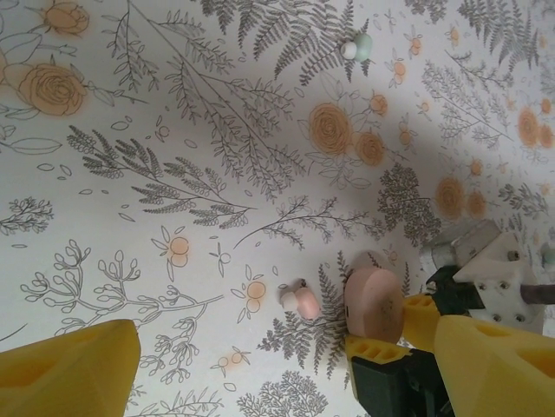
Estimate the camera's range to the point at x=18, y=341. 161 mm
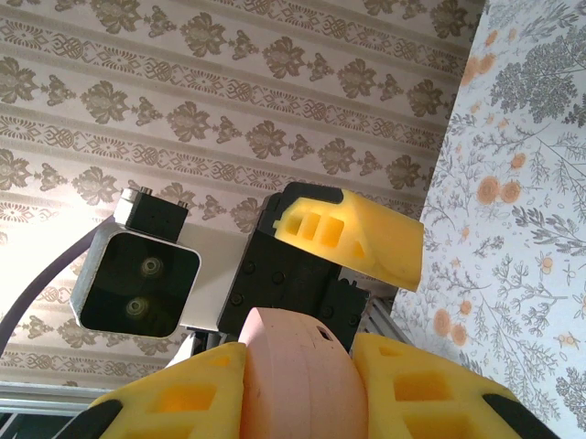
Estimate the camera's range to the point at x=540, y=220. 397 mm
